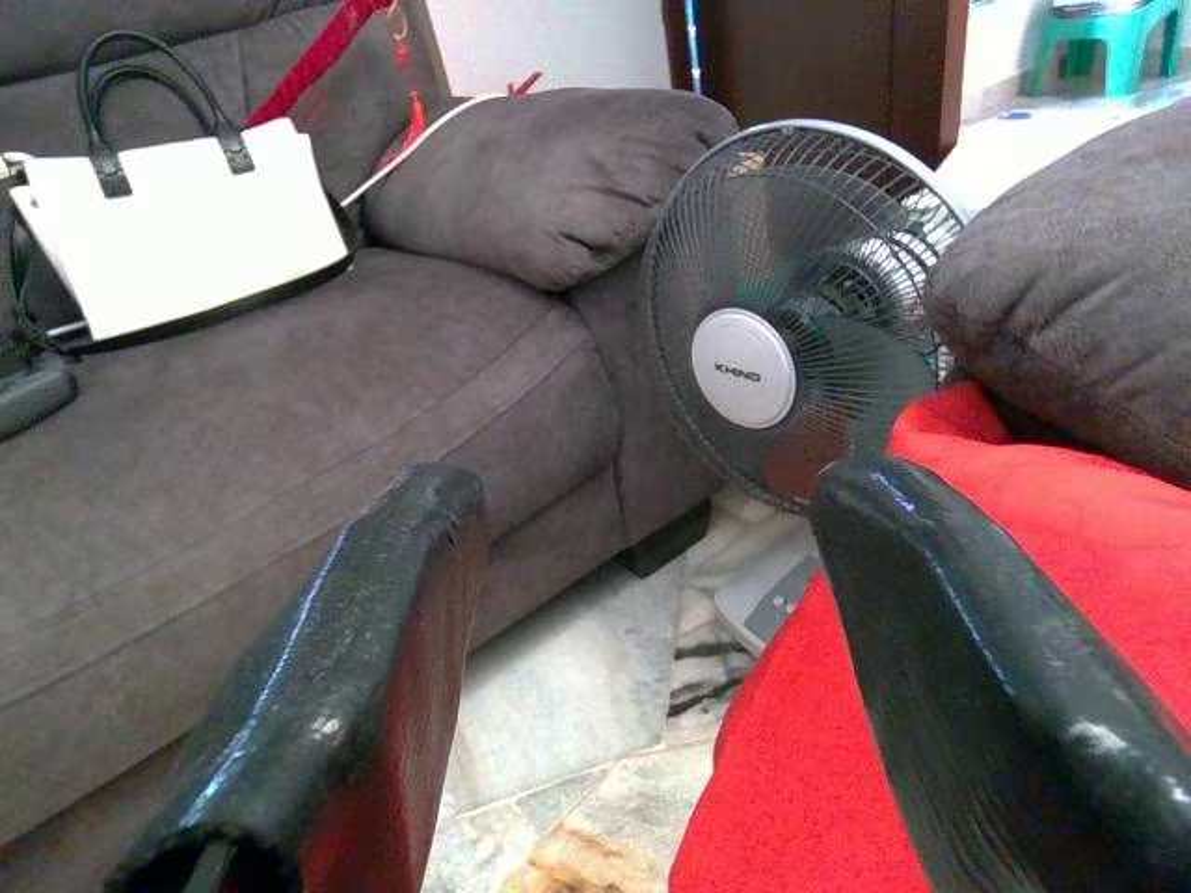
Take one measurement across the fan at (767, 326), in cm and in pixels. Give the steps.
Physical size ~ 28.7 cm
Edge pixels: (678, 409), (931, 176)
Size in pixels = sqrt((931 - 678)**2 + (409 - 176)**2) = 344 px
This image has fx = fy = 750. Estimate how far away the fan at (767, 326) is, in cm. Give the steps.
Depth = focal length * physical size / size in pixels = 750 * 28.7 / 344 = 62.6 cm
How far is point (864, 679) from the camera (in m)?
0.09
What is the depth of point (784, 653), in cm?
39.2
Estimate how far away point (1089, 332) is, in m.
0.32
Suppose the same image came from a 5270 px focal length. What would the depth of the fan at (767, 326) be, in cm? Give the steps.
Depth = focal length * physical size / size in pixels = 5270 * 28.7 / 344 = 439.7 cm
